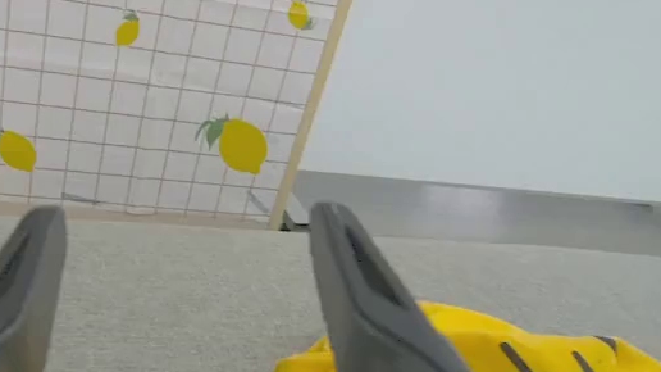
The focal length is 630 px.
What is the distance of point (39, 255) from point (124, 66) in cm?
78.2

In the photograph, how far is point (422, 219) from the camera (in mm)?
1411

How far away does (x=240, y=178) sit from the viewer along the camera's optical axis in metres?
0.974

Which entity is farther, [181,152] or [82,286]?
[181,152]

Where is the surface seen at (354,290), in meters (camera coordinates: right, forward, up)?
(0.003, 0.088, -0.014)

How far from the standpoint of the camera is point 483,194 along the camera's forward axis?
1462 millimetres

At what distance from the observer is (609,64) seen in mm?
1398

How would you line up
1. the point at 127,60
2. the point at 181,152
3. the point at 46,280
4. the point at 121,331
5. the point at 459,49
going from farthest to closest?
the point at 459,49 > the point at 181,152 > the point at 127,60 > the point at 121,331 > the point at 46,280

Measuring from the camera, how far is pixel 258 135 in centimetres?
94.7

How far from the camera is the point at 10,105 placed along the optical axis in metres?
0.774

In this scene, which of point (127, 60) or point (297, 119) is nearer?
point (127, 60)

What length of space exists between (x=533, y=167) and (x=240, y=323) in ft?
4.013

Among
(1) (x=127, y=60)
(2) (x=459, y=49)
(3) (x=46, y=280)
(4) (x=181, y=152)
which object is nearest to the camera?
(3) (x=46, y=280)

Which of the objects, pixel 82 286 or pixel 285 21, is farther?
pixel 285 21

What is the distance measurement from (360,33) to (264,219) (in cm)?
37.3

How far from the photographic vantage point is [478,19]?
4.007ft

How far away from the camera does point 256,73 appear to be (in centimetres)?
89.6

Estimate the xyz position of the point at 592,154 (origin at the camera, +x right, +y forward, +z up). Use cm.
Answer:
(54.1, 151.3, 6.9)

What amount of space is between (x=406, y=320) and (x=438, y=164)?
1.299m

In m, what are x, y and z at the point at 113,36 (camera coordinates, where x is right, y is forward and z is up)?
(-0.282, 0.785, 0.199)

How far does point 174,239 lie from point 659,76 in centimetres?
132.6

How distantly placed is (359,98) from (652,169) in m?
0.778

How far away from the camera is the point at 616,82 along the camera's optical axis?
1.431 meters
